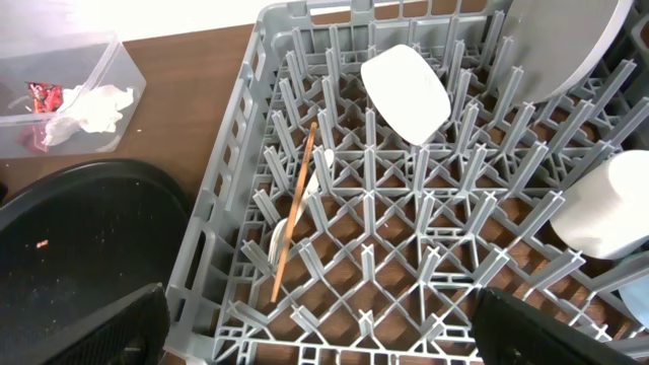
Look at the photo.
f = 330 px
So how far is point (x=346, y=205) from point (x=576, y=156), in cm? That's roughly 27.9 cm.
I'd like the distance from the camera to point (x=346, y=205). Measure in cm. Approximately 38.1 cm.
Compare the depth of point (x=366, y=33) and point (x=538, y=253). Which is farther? That would be point (x=366, y=33).
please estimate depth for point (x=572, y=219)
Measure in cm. I'd say 30.4 cm.
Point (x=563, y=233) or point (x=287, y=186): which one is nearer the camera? Point (x=563, y=233) is closer.
